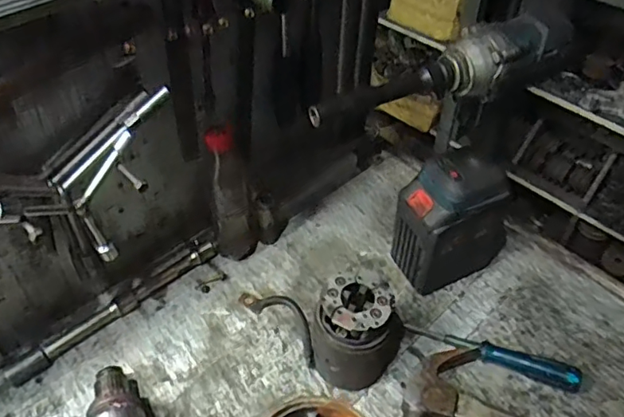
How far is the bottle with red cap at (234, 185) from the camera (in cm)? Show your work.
Endpoints: (218, 125), (242, 259)
True size ≈ 16.1 cm
Size in the image = sqrt((242 - 218)^2 + (259 - 125)^2) = 136 px
Focal length ≈ 540 px
Depth = focal length * true size / size in the image = 540 * 16.1 / 136 = 63.9 cm
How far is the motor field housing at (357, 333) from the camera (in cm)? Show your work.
Endpoints: (354, 275), (354, 391)
True size ≈ 12.2 cm
Size in the image = 391 - 275 = 116 px
Depth = focal length * true size / size in the image = 540 * 12.2 / 116 = 56.8 cm
